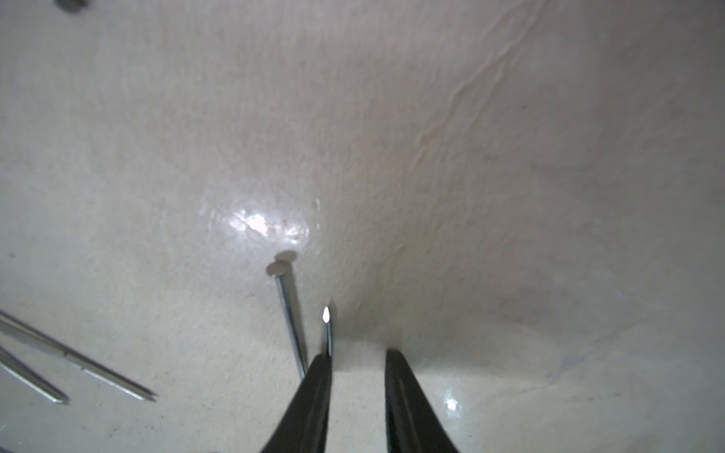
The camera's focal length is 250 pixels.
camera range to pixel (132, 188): 0.070 metres
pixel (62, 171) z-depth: 0.070 metres
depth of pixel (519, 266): 0.072 metres
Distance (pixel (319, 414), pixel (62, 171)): 0.097 metres
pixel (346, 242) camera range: 0.073 metres
